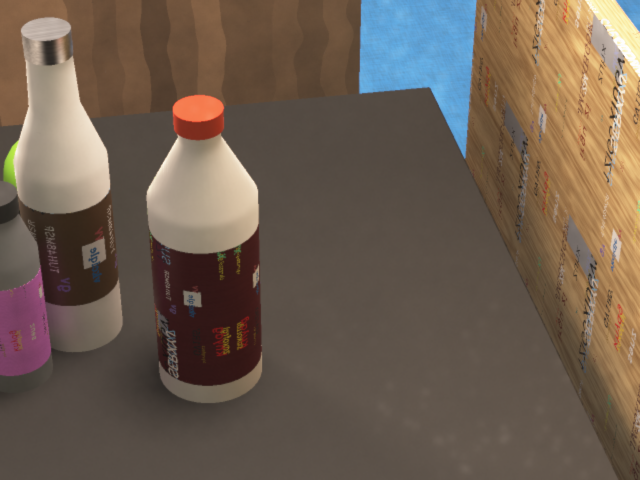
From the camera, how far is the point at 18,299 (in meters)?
0.968

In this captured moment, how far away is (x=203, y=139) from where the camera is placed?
0.907 m

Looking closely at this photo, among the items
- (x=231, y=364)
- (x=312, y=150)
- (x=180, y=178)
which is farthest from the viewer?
(x=312, y=150)

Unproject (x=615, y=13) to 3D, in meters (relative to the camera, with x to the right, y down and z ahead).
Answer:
(0.197, -0.151, 1.022)

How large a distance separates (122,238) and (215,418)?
21.4 cm

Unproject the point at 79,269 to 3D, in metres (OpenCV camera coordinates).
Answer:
(-0.158, 0.019, 1.004)

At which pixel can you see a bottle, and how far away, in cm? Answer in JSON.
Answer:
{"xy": [67, 196], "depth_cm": 97.0}

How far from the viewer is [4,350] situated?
3.242 ft

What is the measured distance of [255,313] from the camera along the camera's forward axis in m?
0.985

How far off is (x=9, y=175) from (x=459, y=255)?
0.339 metres

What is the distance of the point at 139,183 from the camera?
3.973 feet

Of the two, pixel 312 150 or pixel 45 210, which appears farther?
pixel 312 150

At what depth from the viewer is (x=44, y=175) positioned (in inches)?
37.86

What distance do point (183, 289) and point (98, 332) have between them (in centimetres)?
11.6

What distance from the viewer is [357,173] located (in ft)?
4.016

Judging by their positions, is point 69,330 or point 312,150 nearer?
point 69,330

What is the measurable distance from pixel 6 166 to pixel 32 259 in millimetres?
198

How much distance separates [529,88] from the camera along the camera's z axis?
1.184 meters
